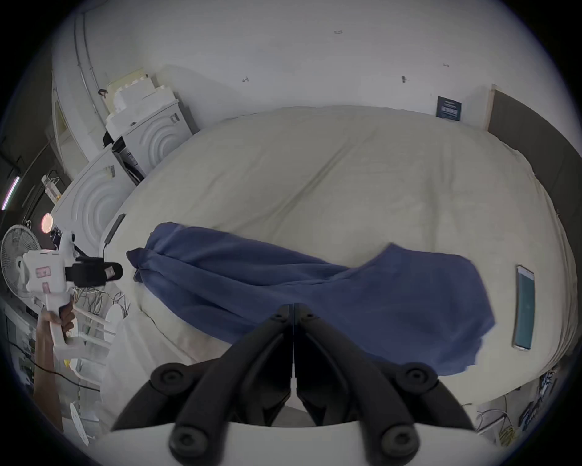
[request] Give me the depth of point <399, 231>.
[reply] about 24.9 cm
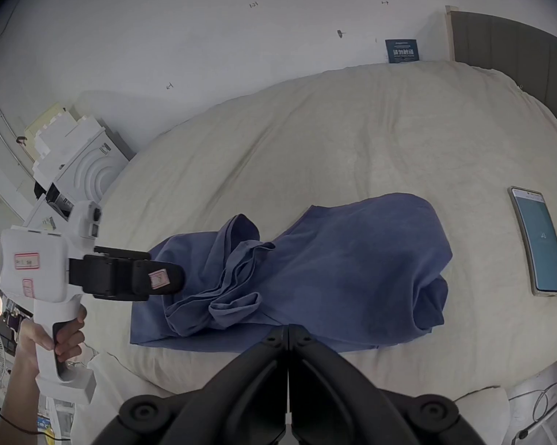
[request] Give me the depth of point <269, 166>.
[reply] about 37.6 cm
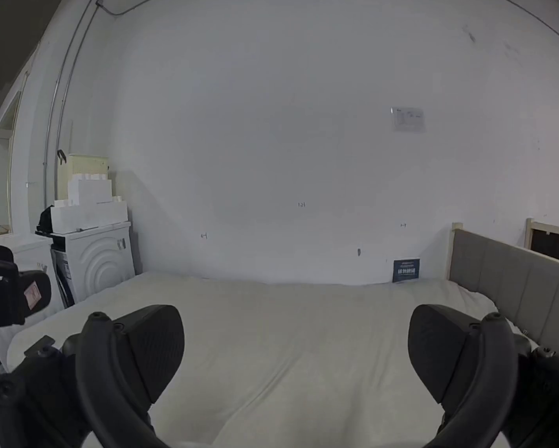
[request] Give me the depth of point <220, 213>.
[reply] about 138.3 cm
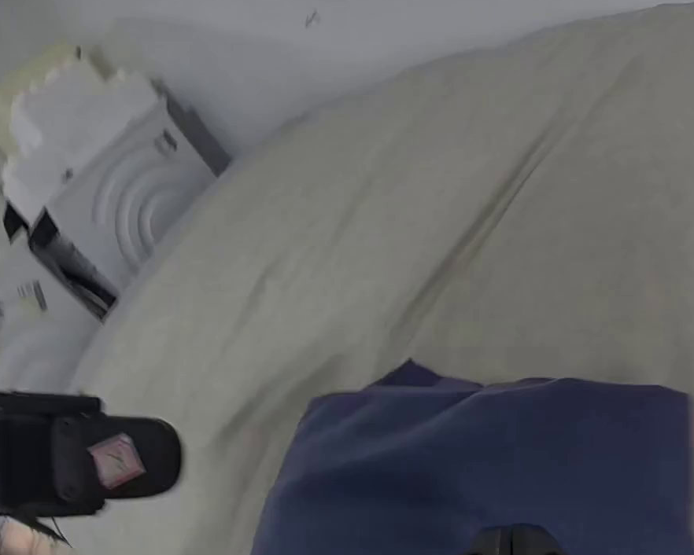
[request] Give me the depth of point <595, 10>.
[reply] about 82.8 cm
